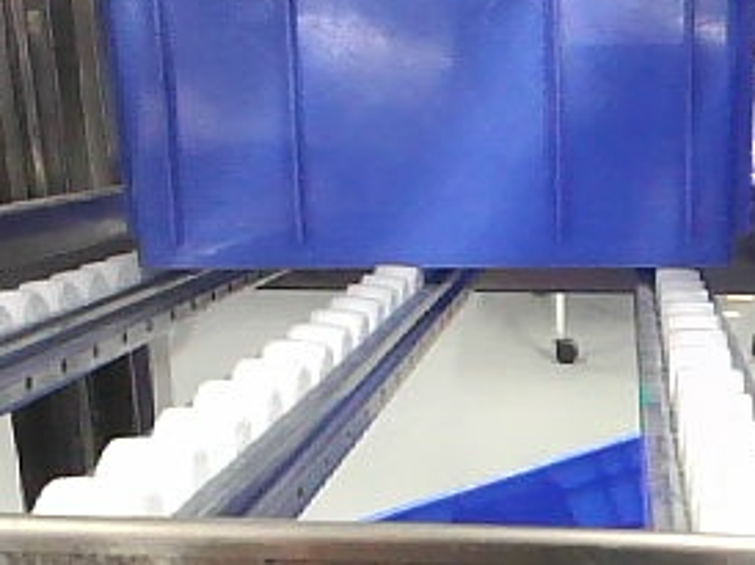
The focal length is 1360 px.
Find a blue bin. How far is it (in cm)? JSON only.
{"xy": [516, 95], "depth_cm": 64.5}
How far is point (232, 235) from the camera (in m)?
0.640
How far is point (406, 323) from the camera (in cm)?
72.0
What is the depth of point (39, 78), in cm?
94.6
